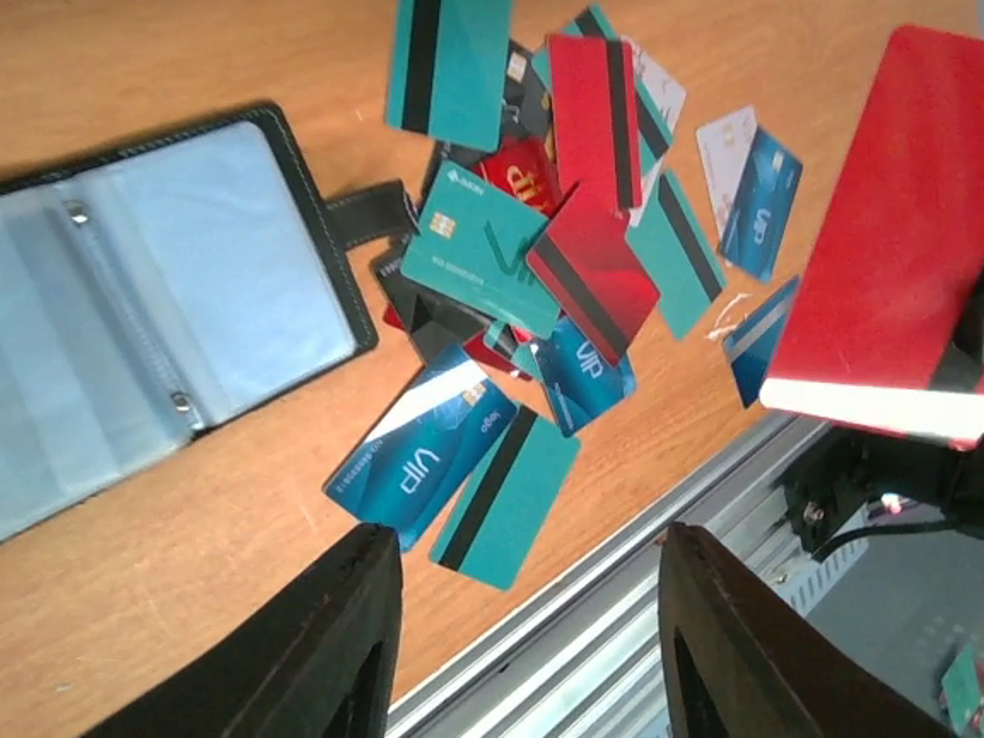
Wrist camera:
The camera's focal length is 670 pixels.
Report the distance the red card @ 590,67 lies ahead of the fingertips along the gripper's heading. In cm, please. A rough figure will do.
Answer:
28
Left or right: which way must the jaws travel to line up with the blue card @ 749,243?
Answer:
right
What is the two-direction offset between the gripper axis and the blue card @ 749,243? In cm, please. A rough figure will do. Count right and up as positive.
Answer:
(13, -6)
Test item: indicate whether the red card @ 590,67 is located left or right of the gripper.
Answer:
right
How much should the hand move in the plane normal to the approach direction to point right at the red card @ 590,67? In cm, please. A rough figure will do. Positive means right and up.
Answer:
(3, 4)
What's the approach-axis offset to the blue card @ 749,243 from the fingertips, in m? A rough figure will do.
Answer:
0.33
